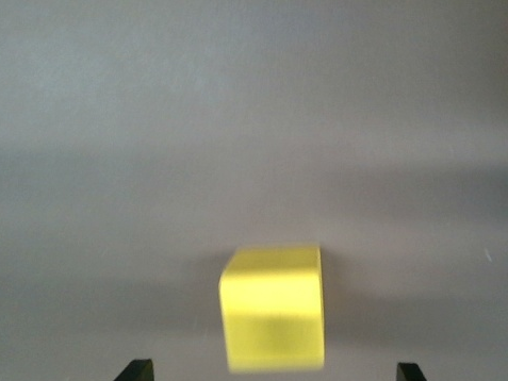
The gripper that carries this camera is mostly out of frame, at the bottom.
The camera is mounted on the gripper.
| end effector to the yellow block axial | 4 centimeters. |
